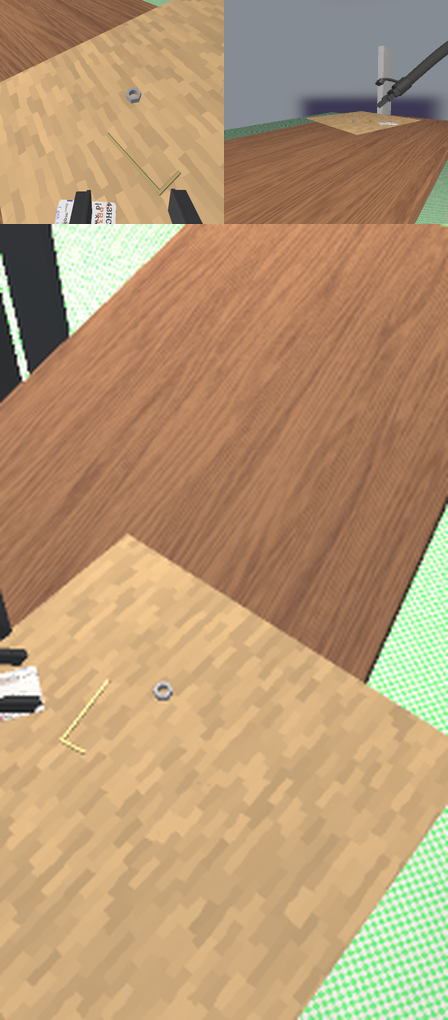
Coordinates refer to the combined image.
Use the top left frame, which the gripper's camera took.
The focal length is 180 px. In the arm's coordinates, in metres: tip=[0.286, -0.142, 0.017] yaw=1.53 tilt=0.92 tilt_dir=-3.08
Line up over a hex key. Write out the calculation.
Hex key: at (142, 172)
Going straight down, the gripper lands at: (133, 205)
Error right in the picture ≈ 0.011 m
Error up in the picture ≈ 0.026 m
Picture right, in the arm's axes = (cos(yaw), sin(yaw)) = (cos(1.53), sin(1.53)) = (0.041, 0.999)
Picture up, in the arm's axes = (-sin(yaw), cos(yaw)) = (-0.999, 0.041)
Move = error right × picture right + error up × picture up = 0.011 × (0.041, 0.999) + 0.026 × (-0.999, 0.041) = (-0.026, 0.012) m
Goal = tip + move = (0.286, -0.142) + (-0.026, 0.012) = (0.260, -0.130) m
Length of the move = √((-0.026)² + 0.012²) = 0.029 m
Lined up before the move (within 0.02 m)? 0.029 ≥ 0.02, so no
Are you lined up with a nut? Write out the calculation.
Nut: at (133, 92)
Going straight down, the gripper lands at: (133, 205)
Error right in the picture ≈ 0.009 m
Error up in the picture ≈ 0.120 m
Picture right, in the arm's axes = (cos(yaw), sin(yaw)) = (cos(1.53), sin(1.53)) = (0.041, 0.999)
Picture up, in the arm's axes = (-sin(yaw), cos(yaw)) = (-0.999, 0.041)
Move = error right × picture right + error up × picture up = 0.009 × (0.041, 0.999) + 0.120 × (-0.999, 0.041) = (-0.120, 0.014) m
Goal = tip + move = (0.286, -0.142) + (-0.120, 0.014) = (0.166, -0.128) m
Length of the move = √((-0.120)² + 0.014²) = 0.121 m
Lined up (within 0.02 m)? 0.121 ≥ 0.02, so no
